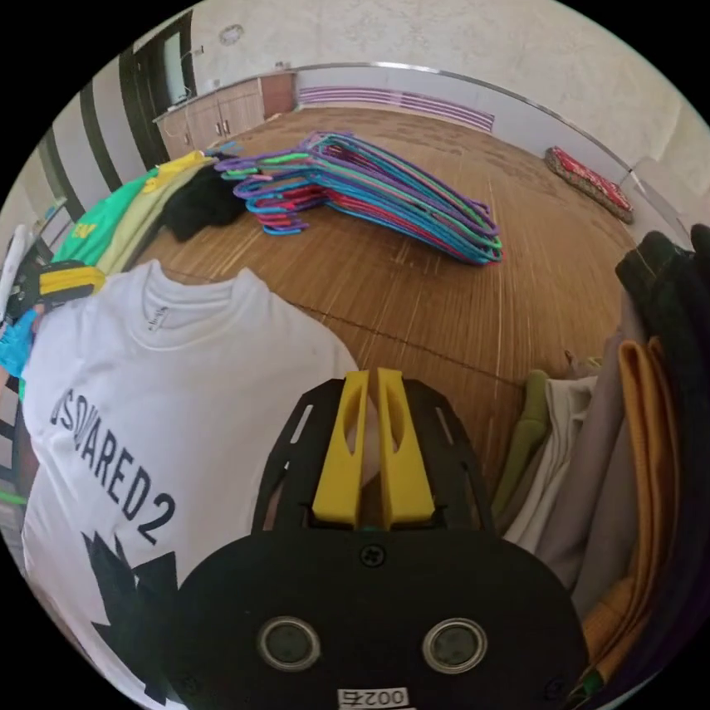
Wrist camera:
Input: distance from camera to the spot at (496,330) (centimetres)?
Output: It's about 28.2 cm away.
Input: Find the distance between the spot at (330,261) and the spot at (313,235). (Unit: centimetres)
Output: Roughly 7.5 cm in a straight line.
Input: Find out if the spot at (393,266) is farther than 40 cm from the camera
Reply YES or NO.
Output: NO
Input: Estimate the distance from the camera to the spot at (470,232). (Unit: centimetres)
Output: The camera is 22.7 cm from the spot at (470,232).
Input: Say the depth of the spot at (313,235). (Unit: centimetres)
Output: About 35.8 cm.
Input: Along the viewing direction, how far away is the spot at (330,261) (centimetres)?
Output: Approximately 32.9 cm.
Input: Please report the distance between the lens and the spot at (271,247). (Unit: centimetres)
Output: 34.4 cm, roughly.
